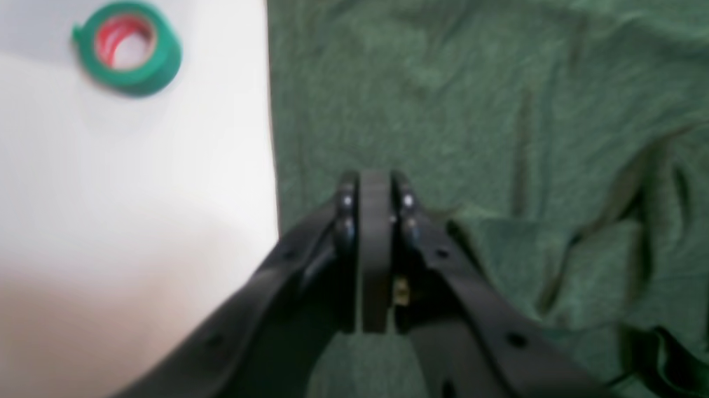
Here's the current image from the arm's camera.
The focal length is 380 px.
Operator: Please tell me the depth of the surface at x=125, y=170 as seen from the camera.
(A) 9.1 inches
(B) 2.5 inches
(C) 5.9 inches
(D) 3.8 inches
Robot: (A)
Operator: Could you work out the distance between the surface at x=477, y=252 and the surface at x=125, y=170?
(A) 13.3 inches
(B) 8.2 inches
Robot: (B)
Operator: Give the depth of the surface at x=477, y=252 relative to the camera.
(A) 3.6 inches
(B) 7.8 inches
Robot: (B)
